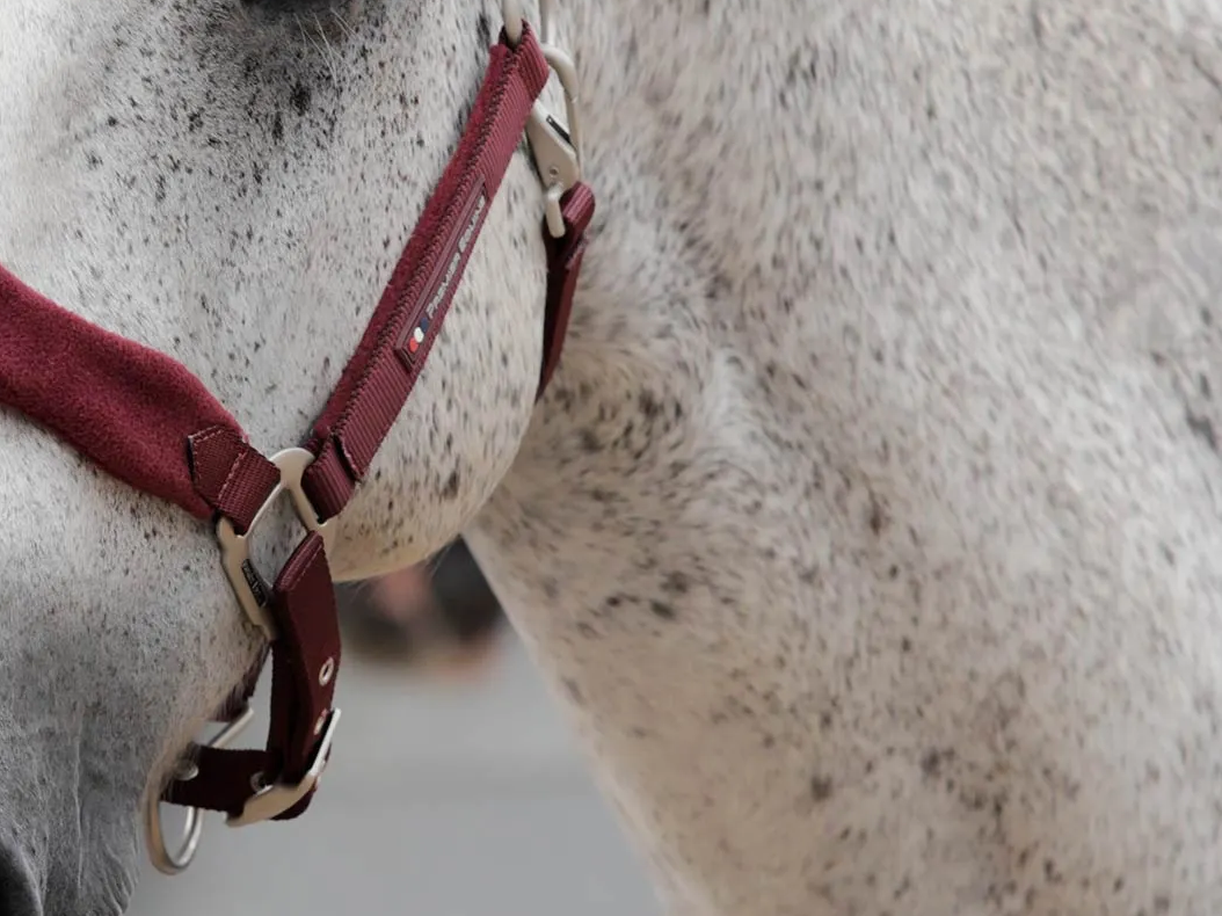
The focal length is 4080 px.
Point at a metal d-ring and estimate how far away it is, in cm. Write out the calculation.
Location: (195, 811)
Endpoints: (154, 871), (244, 705)
Size in pixels = sqrt((244 - 154)**2 + (871 - 705)**2) = 189 px
Actual size ~ 5.8 cm
Distance = focal length * actual size / size in pixels = 4080 * 5.8 / 189 = 125.2 cm
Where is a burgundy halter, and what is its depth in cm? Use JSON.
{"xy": [159, 394], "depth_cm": 117.8}
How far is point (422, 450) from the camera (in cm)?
124.4
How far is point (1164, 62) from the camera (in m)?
1.39
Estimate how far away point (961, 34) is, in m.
1.36
